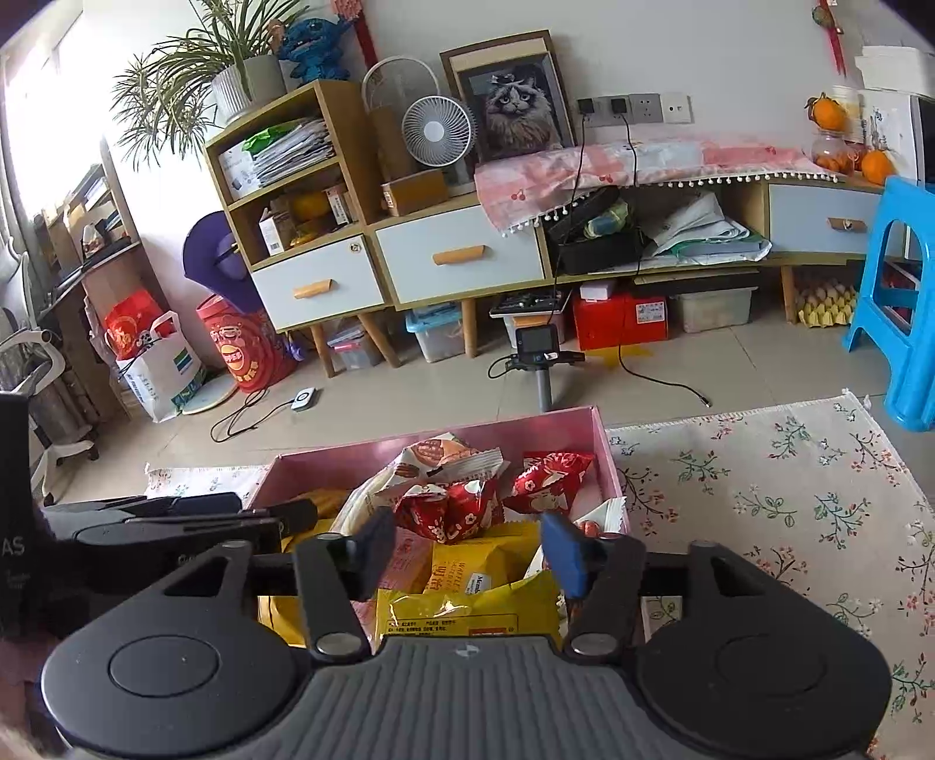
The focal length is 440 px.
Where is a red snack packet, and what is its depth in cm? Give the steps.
Pixel: (550, 484)
Opposite edges: (525, 469), (576, 493)
Apparent size = sqrt((576 - 525)**2 + (493 - 469)**2) = 56 px
Physical size ~ 3.4 cm
Distance = focal length * physical size / apparent size = 440 * 3.4 / 56 = 26.7 cm
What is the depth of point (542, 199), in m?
0.833
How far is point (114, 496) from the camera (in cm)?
113.2
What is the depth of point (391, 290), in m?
1.036
